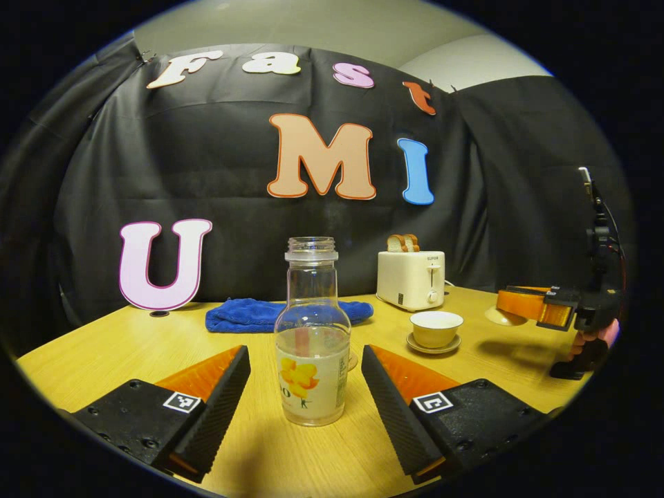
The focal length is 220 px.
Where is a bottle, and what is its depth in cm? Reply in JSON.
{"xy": [312, 339], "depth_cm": 13.2}
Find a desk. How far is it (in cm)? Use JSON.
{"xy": [141, 346], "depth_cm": 25.4}
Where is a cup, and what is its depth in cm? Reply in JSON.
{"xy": [436, 329], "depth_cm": 23.4}
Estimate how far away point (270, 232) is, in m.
0.606
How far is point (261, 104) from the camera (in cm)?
55.5
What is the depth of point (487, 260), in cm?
67.4
